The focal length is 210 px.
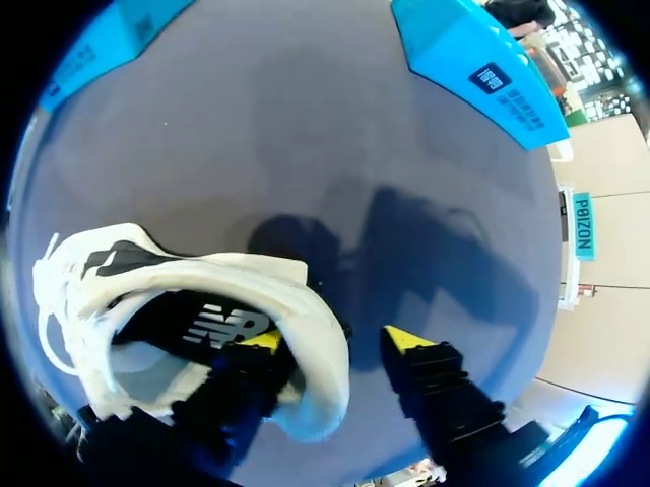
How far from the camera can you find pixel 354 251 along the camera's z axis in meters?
0.184

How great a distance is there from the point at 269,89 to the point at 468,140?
0.874ft

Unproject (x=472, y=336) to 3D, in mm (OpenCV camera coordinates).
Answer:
(185, 121, 237)

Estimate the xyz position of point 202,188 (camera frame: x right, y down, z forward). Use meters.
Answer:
(-0.112, -0.050, 0.145)

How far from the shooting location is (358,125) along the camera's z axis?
0.185m

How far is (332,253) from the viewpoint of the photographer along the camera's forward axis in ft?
0.584

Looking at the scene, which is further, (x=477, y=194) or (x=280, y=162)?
(x=477, y=194)

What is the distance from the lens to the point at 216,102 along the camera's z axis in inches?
5.62

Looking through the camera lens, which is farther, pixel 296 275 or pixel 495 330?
pixel 495 330

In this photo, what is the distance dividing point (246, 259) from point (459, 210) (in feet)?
0.763

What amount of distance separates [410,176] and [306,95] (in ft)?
0.441

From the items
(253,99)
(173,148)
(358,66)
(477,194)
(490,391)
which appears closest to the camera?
(173,148)

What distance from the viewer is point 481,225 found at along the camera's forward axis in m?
0.239

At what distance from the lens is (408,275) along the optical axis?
20.1cm

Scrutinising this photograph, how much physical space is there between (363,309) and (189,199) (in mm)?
179

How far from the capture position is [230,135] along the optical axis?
0.491 ft

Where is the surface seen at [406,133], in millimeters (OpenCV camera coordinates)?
(75, -128, 202)

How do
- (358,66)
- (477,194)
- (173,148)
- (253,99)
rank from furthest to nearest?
(477,194) > (358,66) > (253,99) > (173,148)

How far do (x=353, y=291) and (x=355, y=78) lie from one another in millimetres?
231

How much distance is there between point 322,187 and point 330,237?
4.4 centimetres

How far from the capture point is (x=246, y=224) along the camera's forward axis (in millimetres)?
157

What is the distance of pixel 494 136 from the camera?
0.264 m

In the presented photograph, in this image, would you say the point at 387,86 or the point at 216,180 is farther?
the point at 387,86
